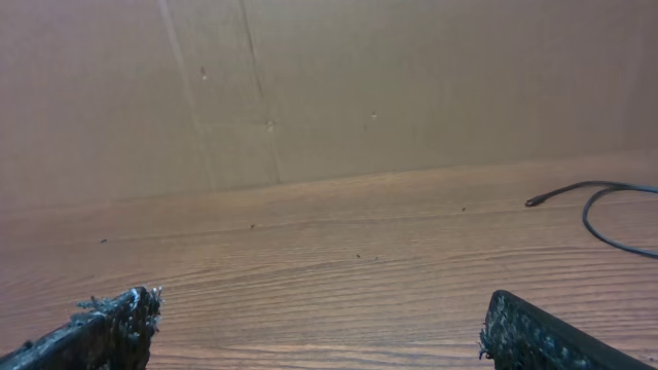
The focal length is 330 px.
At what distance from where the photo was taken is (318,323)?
330 millimetres

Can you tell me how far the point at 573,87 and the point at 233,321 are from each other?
24.03 inches

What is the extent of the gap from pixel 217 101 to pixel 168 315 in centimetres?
38.4

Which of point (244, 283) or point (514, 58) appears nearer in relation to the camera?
point (244, 283)

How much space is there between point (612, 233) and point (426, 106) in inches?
12.38

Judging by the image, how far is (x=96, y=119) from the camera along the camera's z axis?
0.653 meters

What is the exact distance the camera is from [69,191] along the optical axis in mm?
730

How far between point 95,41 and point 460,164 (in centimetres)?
69.5

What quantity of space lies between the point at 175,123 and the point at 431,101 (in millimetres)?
476

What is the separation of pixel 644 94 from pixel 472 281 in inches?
18.37

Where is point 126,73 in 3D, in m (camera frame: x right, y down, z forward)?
(-0.367, -0.202, 0.609)

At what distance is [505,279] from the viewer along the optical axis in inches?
13.49

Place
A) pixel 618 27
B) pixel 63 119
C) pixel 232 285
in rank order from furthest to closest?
pixel 63 119 > pixel 618 27 > pixel 232 285

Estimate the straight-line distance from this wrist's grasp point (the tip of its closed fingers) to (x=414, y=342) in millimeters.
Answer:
237

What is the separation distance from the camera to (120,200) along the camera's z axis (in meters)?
0.719

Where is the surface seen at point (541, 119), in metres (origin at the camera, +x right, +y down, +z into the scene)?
(0.365, -0.108, 0.561)

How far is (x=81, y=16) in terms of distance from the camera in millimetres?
577

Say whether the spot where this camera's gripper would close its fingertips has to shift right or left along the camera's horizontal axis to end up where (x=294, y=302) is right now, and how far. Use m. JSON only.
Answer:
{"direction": "left", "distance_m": 0.034}

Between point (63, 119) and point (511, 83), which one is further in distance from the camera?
point (63, 119)

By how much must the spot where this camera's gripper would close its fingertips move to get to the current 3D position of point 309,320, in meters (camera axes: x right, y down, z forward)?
(-0.016, 0.103, 0.239)

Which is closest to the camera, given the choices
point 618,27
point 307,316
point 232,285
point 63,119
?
point 307,316

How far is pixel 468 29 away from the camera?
51.9cm

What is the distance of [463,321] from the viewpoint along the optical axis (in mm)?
304

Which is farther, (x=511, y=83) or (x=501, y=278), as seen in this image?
(x=511, y=83)

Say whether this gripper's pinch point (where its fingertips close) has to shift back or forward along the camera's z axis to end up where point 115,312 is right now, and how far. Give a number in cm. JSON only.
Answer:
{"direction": "back", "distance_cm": 1.9}

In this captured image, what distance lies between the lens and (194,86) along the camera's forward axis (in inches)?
23.83

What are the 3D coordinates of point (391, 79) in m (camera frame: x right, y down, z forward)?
(0.111, -0.175, 0.564)
